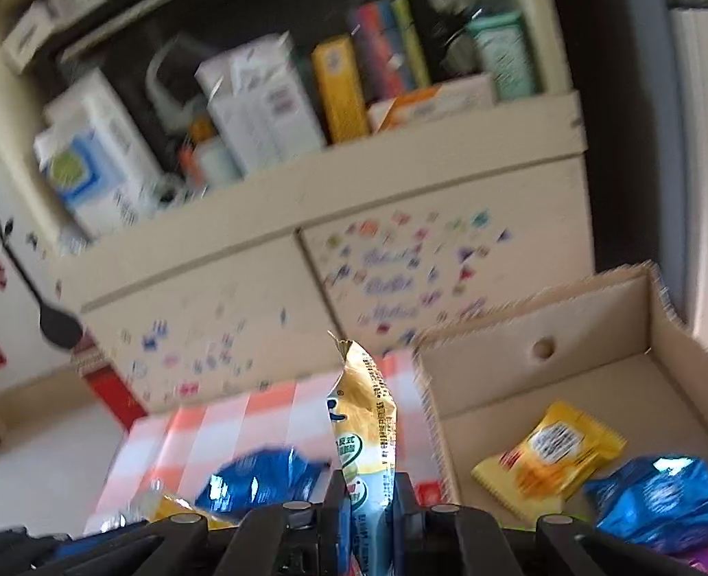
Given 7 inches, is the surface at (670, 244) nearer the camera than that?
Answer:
No.
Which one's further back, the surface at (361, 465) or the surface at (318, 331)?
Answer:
The surface at (318, 331).
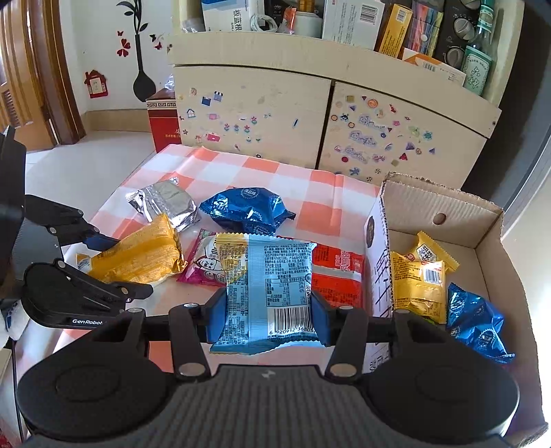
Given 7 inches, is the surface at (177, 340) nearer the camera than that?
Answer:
Yes.
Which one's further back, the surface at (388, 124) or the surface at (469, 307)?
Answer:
The surface at (388, 124).
